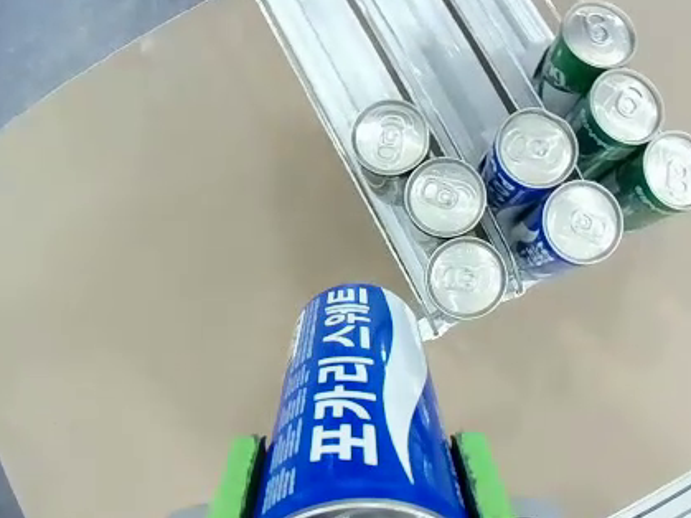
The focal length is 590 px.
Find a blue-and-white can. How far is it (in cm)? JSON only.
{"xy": [574, 228], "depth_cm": 34.6}
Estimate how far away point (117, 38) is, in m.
1.474
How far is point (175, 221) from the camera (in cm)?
51.5
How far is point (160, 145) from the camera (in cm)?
52.0
